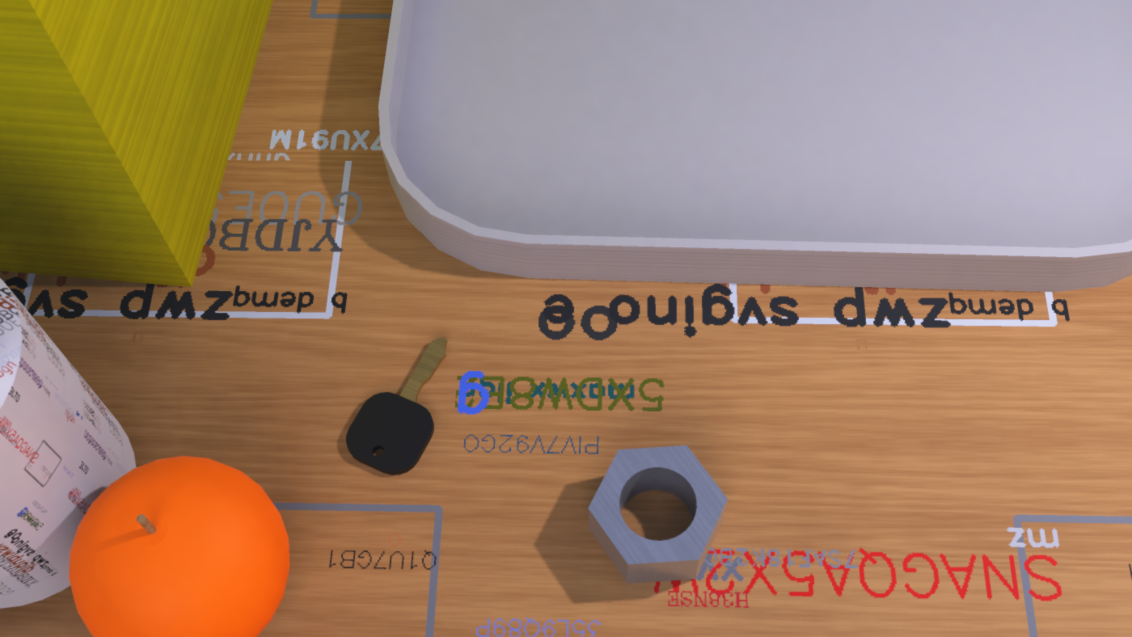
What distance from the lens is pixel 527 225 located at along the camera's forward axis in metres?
0.485

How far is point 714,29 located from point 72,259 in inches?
10.35

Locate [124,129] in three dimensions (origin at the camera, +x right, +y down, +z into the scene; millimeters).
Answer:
(-139, -59, 411)

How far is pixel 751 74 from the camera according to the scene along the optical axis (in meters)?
0.516

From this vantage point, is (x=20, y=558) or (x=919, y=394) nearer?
(x=20, y=558)

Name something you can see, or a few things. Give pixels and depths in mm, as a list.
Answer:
- key [396, 421]: 449 mm

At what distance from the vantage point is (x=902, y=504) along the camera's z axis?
0.433m

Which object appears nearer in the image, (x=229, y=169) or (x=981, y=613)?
(x=981, y=613)

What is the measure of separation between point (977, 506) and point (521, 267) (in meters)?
0.177

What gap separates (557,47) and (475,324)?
0.128m

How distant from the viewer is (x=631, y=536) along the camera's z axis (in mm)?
409

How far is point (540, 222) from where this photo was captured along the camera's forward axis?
48.6cm

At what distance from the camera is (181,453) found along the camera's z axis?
0.449 metres

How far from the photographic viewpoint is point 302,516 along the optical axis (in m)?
0.437

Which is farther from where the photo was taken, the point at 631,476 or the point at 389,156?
the point at 389,156

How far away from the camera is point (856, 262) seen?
0.457 meters

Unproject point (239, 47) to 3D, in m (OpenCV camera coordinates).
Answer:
(-0.127, -0.106, 0.510)

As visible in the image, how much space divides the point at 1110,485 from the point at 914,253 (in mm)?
100
